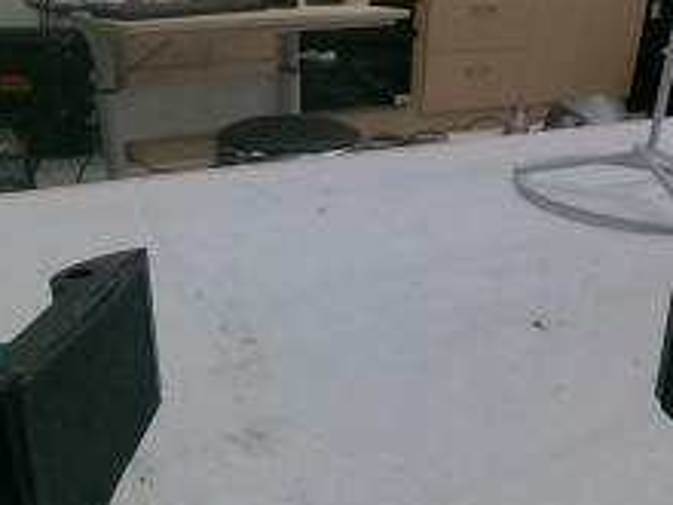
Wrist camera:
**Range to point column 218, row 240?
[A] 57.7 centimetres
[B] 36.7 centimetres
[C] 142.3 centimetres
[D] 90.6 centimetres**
[B]

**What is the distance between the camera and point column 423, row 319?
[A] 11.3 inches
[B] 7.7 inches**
[A]

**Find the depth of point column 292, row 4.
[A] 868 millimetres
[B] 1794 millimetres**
[B]

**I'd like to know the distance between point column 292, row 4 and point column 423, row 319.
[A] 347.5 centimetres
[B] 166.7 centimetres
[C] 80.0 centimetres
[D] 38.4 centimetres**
[B]

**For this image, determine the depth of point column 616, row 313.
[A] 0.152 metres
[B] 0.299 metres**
[B]

